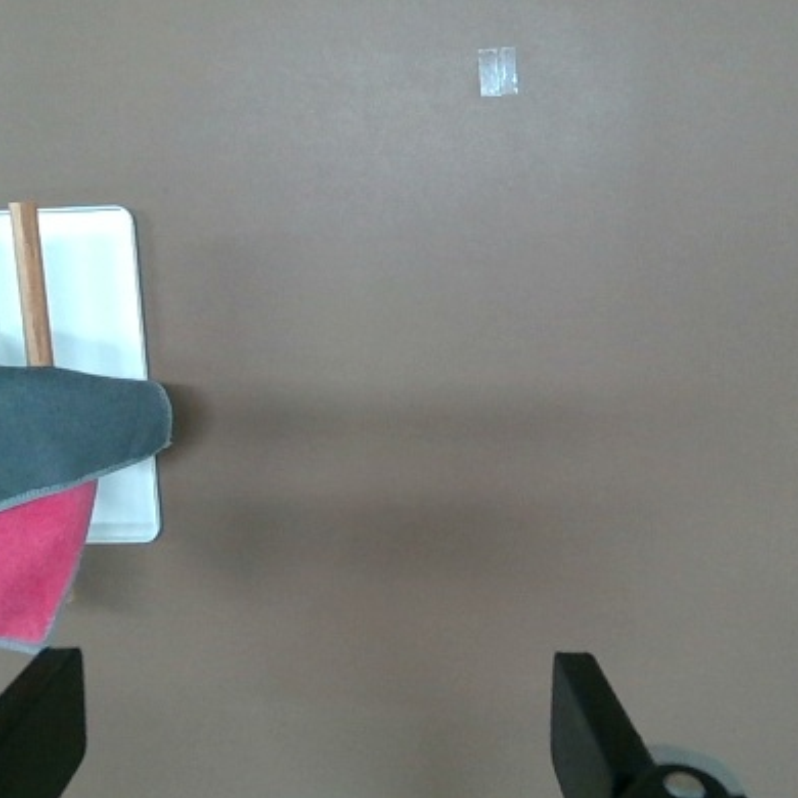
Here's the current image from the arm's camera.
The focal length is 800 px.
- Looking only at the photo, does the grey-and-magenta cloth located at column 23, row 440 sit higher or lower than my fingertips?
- Higher
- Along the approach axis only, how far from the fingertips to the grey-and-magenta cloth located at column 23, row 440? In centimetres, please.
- Roughly 28.2 cm
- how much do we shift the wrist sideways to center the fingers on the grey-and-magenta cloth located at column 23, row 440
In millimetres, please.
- 187 mm left
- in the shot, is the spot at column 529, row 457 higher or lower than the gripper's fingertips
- Higher
